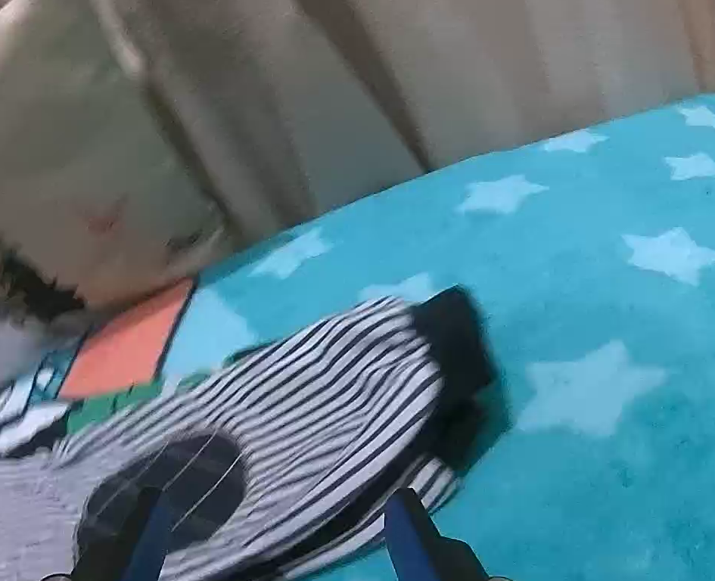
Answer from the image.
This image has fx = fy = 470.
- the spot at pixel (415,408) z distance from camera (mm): 146
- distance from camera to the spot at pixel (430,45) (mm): 321
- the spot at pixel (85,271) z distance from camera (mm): 330
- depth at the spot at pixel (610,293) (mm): 199
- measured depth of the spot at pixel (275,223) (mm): 401
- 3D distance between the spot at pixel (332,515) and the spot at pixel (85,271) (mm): 301
